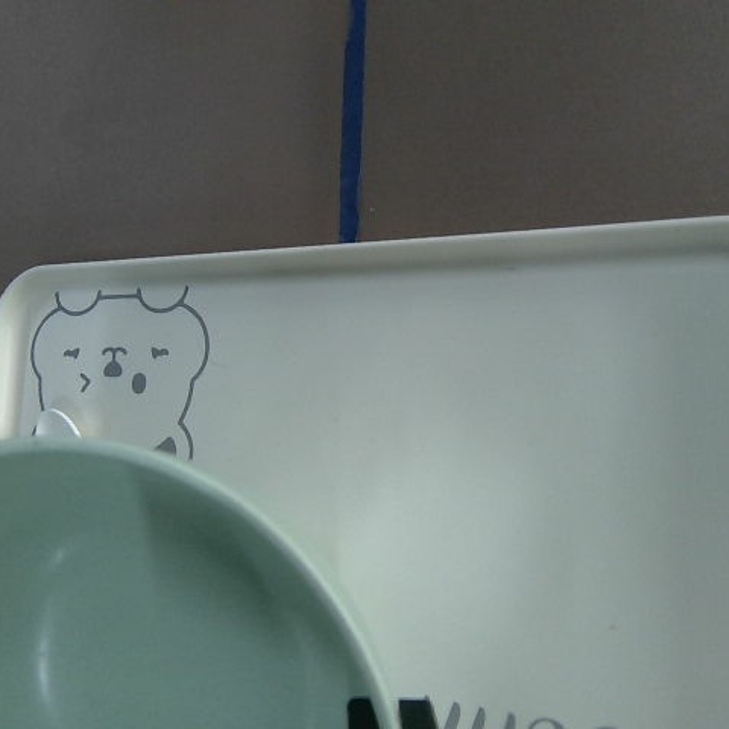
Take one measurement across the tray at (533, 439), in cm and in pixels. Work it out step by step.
Actual size ~ 18.3 cm
Edges: (398, 242), (398, 694)
Apparent size = 694 - 242 = 452 px
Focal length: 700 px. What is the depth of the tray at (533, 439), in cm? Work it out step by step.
Depth = focal length * actual size / apparent size = 700 * 18.3 / 452 = 28.3 cm
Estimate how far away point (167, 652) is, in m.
0.19
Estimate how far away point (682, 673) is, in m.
0.24
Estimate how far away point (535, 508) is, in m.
0.27
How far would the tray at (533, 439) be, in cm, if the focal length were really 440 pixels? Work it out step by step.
Depth = focal length * actual size / apparent size = 440 * 18.3 / 452 = 17.8 cm
